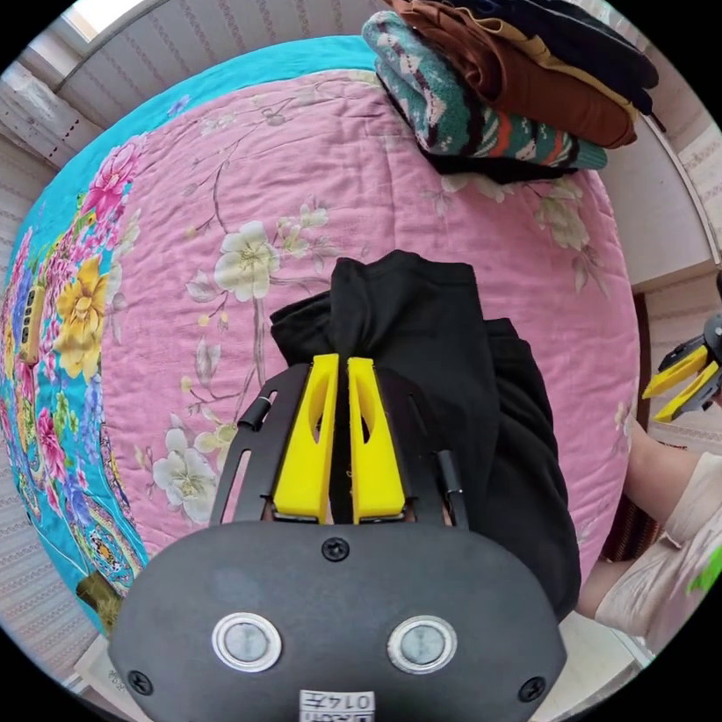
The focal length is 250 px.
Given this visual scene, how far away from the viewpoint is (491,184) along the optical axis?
26.1 cm

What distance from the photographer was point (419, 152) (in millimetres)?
271

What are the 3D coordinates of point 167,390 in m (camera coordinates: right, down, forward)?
(-0.256, 0.041, 0.264)

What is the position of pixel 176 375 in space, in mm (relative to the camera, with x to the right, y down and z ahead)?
(-237, 20, 264)

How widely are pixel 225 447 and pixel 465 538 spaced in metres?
0.291

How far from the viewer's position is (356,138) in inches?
10.45

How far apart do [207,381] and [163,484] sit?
0.191 meters

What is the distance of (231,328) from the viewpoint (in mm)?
264

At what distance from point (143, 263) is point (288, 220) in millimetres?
249

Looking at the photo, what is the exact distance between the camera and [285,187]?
264 millimetres

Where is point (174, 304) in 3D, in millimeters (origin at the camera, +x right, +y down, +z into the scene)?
(-249, -75, 267)

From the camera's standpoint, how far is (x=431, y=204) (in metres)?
0.265

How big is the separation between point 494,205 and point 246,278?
1.089 ft

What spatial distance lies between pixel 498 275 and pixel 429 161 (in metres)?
0.185

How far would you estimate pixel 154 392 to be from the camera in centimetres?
26.4

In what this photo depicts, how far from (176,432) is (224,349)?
0.139 metres

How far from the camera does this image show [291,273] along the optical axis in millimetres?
265

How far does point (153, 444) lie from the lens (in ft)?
0.869
